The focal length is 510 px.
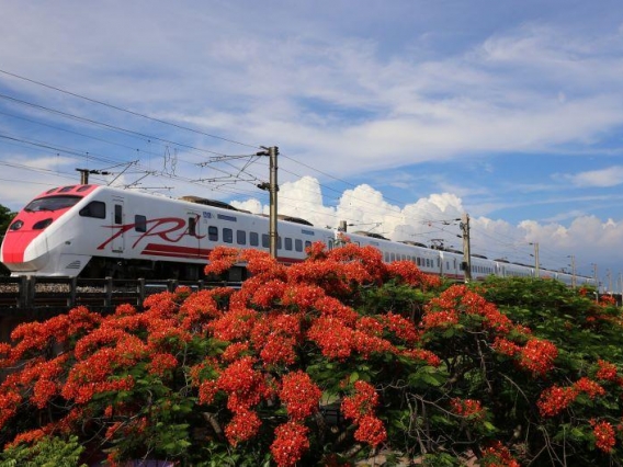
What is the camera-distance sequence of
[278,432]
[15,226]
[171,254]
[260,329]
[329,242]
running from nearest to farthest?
[278,432], [260,329], [15,226], [171,254], [329,242]

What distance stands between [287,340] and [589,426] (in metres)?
4.30

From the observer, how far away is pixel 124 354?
21.9ft

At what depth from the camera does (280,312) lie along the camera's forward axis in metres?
7.67

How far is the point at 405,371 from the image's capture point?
6725mm

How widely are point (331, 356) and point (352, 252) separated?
2.98 meters

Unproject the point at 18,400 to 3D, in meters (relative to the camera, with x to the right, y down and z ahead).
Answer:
(-3.98, 2.27, 6.86)

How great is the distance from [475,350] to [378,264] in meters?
2.03

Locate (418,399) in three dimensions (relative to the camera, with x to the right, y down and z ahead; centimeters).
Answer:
(140, 218, 678)

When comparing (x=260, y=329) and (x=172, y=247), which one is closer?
(x=260, y=329)

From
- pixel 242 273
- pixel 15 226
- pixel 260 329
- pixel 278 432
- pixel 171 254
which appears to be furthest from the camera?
pixel 242 273

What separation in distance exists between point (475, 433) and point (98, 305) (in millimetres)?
12253

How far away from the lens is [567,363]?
24.2 ft

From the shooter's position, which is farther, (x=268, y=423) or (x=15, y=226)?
(x=15, y=226)

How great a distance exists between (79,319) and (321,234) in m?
22.2

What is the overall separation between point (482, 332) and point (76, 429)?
5.92 metres

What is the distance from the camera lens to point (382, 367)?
6697mm

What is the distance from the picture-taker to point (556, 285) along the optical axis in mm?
12420

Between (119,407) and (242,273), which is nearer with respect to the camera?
(119,407)

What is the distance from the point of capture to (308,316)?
7.02 m

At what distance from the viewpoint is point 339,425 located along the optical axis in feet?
26.1

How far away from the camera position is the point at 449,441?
701cm

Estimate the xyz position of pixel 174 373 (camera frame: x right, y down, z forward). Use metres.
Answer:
(-1.88, 1.93, 7.03)
